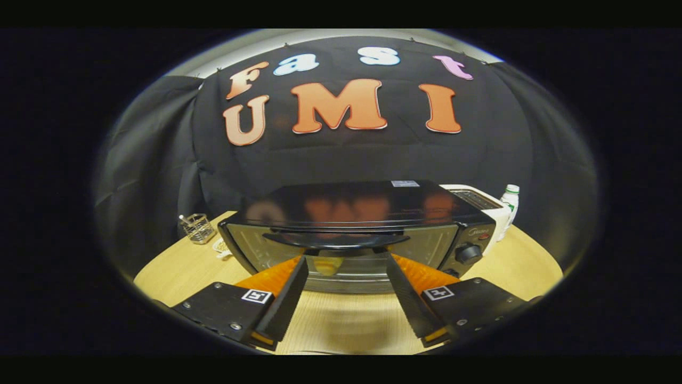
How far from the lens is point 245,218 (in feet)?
0.67

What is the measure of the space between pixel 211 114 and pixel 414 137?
3.547 ft

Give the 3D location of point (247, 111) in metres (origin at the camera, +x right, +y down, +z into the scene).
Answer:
(-0.479, -0.494, 0.651)

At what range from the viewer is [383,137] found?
63.9cm

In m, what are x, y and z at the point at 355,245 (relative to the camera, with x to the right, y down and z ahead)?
(0.009, 0.048, 0.153)

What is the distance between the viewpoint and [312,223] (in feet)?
0.61

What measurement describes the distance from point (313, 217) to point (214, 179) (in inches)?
39.29

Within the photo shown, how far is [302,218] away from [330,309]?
0.633 ft

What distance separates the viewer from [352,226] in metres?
0.18

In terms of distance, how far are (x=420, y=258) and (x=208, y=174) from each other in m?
1.16

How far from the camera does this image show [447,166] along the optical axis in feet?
2.11

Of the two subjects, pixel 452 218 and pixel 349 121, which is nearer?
pixel 452 218

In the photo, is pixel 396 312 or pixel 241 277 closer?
pixel 396 312

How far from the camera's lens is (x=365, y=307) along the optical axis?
0.24 meters

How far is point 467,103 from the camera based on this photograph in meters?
0.50

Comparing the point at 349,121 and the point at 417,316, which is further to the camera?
the point at 349,121

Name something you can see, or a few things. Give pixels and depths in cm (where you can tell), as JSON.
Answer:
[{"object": "wire basket", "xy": [196, 228]}, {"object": "white appliance", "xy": [487, 205], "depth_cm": 29.9}, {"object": "table", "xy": [176, 271]}]

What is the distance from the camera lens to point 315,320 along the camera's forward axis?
8.46 inches
